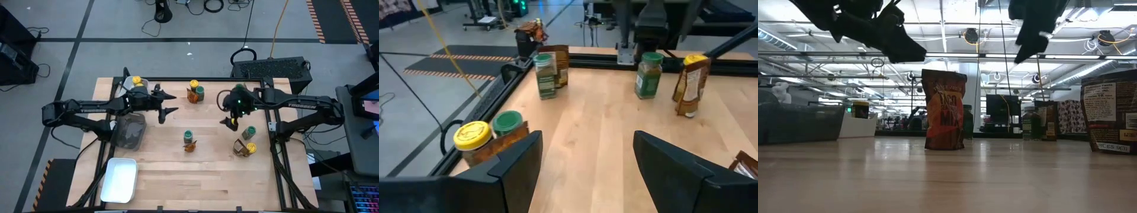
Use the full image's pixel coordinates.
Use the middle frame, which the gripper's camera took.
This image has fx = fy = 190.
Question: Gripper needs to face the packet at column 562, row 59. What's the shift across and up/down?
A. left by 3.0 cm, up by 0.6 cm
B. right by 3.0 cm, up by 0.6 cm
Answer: A.

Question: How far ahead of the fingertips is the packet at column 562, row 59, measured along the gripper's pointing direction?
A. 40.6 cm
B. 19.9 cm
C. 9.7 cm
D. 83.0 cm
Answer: A.

